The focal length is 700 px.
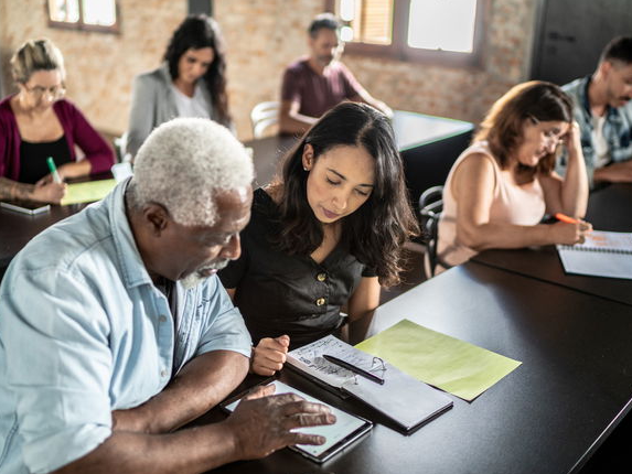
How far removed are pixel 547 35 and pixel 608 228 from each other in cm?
246

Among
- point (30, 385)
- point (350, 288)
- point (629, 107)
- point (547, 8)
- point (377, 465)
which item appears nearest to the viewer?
point (30, 385)

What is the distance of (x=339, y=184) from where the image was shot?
1893 millimetres

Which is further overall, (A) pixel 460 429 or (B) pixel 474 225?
(B) pixel 474 225

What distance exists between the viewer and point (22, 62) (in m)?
2.94

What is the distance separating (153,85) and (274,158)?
2.50ft

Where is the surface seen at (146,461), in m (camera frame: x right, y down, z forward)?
(-0.29, 0.39, 1.20)

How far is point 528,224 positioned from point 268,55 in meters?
4.28

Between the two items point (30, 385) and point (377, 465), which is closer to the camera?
point (30, 385)

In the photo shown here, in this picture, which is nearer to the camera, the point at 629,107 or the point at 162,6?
the point at 629,107

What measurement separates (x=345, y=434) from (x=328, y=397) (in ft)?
0.52

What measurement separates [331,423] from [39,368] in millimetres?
591

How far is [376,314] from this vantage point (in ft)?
6.63

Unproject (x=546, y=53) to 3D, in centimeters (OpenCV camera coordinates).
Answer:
(161, -129, 497)

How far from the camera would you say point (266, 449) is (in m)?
1.33

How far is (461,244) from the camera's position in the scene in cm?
275

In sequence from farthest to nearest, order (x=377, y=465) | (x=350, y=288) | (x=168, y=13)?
1. (x=168, y=13)
2. (x=350, y=288)
3. (x=377, y=465)

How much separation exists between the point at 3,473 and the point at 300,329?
0.98 meters

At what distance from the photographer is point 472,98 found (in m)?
5.49

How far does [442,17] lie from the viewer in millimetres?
5502

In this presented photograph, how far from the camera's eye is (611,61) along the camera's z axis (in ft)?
12.2

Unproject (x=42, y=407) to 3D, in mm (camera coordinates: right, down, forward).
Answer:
(-441, 275, 1118)

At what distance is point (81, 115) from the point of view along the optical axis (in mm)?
3312
